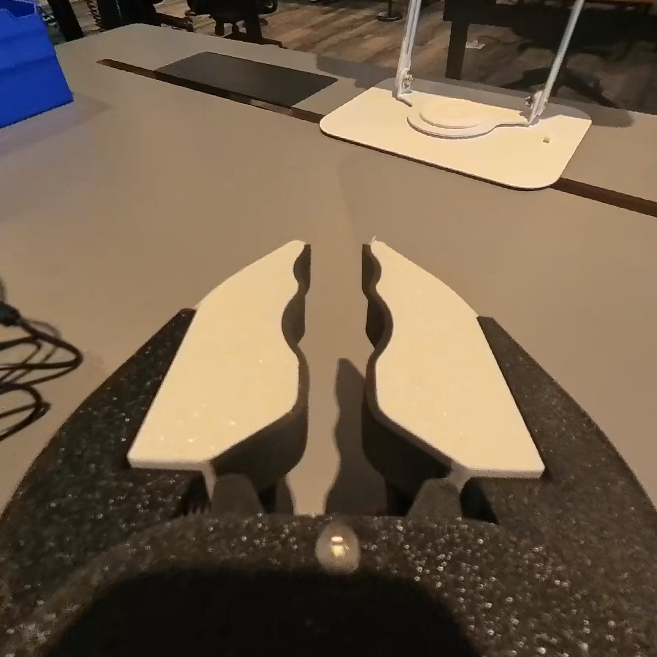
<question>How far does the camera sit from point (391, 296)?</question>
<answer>Roughly 97 mm from the viewpoint.</answer>
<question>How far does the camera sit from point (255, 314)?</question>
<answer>Roughly 92 mm from the viewpoint.</answer>
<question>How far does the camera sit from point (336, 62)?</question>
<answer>Roughly 488 mm from the viewpoint.</answer>
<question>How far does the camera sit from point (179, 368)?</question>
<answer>Roughly 80 mm from the viewpoint.</answer>
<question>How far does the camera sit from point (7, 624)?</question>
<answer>Roughly 52 mm from the viewpoint.</answer>
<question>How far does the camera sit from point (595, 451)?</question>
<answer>Roughly 67 mm from the viewpoint.</answer>
